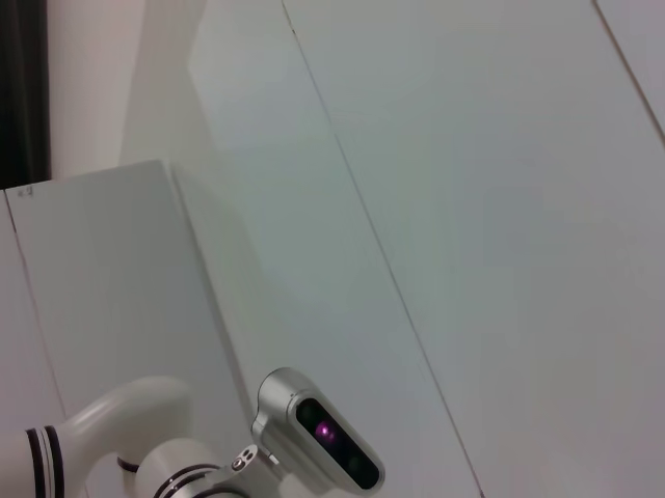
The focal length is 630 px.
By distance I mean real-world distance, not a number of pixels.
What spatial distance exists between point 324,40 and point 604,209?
0.363 metres

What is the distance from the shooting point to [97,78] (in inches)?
63.15

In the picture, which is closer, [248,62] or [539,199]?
[539,199]

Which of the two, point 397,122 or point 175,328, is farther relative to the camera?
point 175,328

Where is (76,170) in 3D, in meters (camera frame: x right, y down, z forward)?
(-0.898, -0.276, 2.167)

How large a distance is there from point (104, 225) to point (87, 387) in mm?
352

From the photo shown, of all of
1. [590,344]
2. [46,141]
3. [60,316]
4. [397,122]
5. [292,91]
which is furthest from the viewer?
[46,141]

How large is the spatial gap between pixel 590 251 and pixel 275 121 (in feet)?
1.589

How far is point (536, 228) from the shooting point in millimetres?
497

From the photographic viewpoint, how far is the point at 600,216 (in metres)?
0.447

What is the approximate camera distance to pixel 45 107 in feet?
7.656

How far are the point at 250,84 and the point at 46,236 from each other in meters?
0.752

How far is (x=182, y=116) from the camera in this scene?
1158 millimetres

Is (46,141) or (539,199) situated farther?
(46,141)

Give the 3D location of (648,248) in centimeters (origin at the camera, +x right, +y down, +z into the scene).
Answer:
(20.6, -0.2, 42.3)

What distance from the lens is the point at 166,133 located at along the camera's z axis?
1.281 m

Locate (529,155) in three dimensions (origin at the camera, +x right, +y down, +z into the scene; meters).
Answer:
(0.145, -0.074, 0.484)

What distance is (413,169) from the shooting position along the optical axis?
1.992ft

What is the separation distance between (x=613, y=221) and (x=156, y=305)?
1.132 meters

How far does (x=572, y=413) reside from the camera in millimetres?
521

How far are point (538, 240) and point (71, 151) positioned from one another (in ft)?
6.488

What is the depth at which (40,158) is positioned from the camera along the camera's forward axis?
2614mm

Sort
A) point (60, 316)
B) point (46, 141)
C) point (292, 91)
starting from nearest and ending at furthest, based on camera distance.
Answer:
point (292, 91)
point (60, 316)
point (46, 141)
